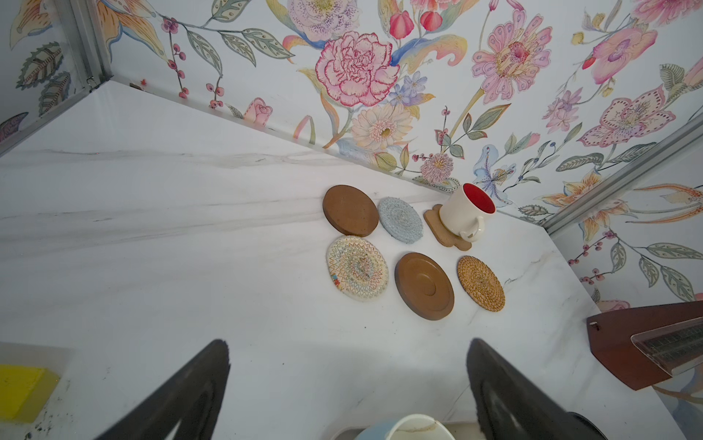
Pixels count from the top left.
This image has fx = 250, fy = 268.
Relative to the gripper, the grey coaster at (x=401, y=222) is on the right.
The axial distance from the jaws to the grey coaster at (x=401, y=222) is 0.365 m.
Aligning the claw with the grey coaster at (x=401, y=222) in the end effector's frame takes 0.105 m right and 0.145 m down.
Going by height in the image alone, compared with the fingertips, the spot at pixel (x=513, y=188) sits higher.
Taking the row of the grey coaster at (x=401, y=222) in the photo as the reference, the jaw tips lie below it.
